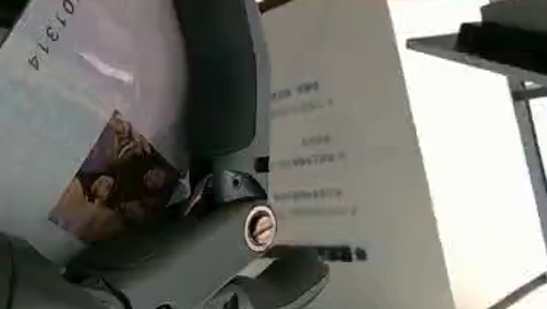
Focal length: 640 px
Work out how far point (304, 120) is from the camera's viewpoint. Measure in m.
3.640 m.
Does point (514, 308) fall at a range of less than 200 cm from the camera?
No.
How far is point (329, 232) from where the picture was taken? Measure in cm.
367.2 cm.
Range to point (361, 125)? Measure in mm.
3373 mm.
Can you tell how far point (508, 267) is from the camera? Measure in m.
3.575 m.
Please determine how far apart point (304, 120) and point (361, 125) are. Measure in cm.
39.1 cm.
